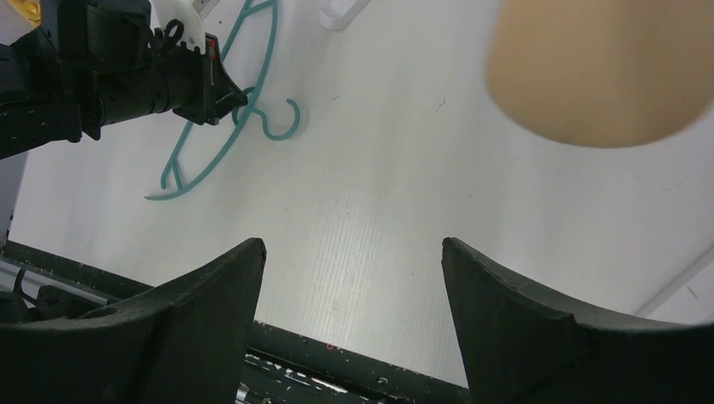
Q1. Calculate the distance from the point at (545, 71) to the point at (186, 340). Measure in millimetres.
A1. around 437 millimeters

Q2. The point at (186, 340) closer than 180 millimeters to the lens? Return a boolean.
A2. true

Q3. I'm checking: the point at (82, 86) further than 500 millimeters from the camera? Return a boolean.
A3. false

